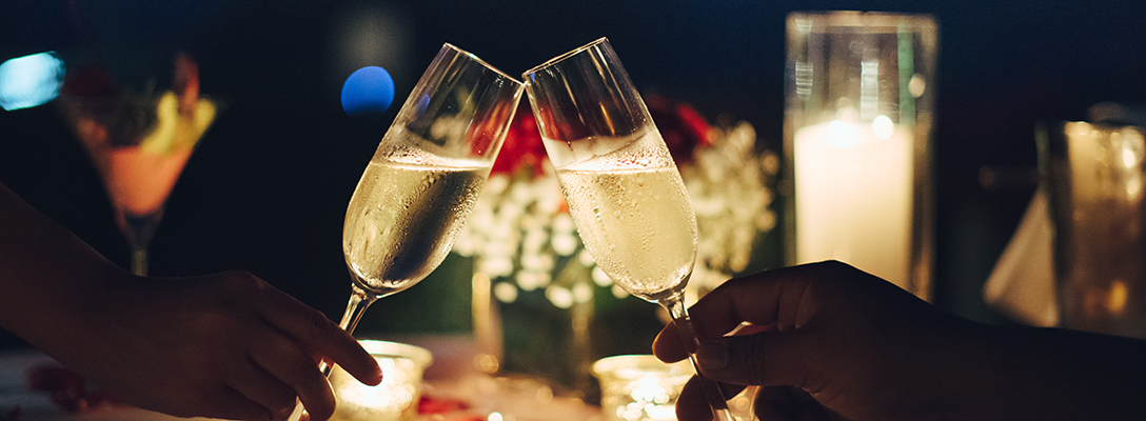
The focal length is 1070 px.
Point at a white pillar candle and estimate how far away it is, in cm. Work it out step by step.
Pixel: (856, 196)
Endpoints: (841, 120), (868, 272)
Size in pixels = sqrt((868 - 841)**2 + (272 - 120)**2) = 154 px
Physical size ~ 11.2 cm
Depth = focal length * physical size / size in pixels = 1070 * 11.2 / 154 = 77.8 cm
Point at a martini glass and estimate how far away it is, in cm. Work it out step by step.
Pixel: (140, 143)
Endpoints: (135, 274), (177, 56)
Size in pixels = sqrt((177 - 135)**2 + (274 - 56)**2) = 222 px
Physical size ~ 16.2 cm
Depth = focal length * physical size / size in pixels = 1070 * 16.2 / 222 = 78.1 cm
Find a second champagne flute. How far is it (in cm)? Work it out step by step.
Pixel: (425, 176)
Endpoints: (347, 329), (483, 62)
Size in pixels = sqrt((483 - 347)**2 + (329 - 62)**2) = 300 px
Physical size ~ 14.0 cm
Depth = focal length * physical size / size in pixels = 1070 * 14.0 / 300 = 49.9 cm
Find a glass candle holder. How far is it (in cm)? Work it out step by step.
Pixel: (860, 142)
Endpoints: (855, 12), (867, 271)
Size in pixels = sqrt((867 - 855)**2 + (271 - 12)**2) = 259 px
Physical size ~ 19.0 cm
Depth = focal length * physical size / size in pixels = 1070 * 19.0 / 259 = 78.5 cm
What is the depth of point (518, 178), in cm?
64.9
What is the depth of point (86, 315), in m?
0.47
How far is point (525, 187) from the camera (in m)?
0.65
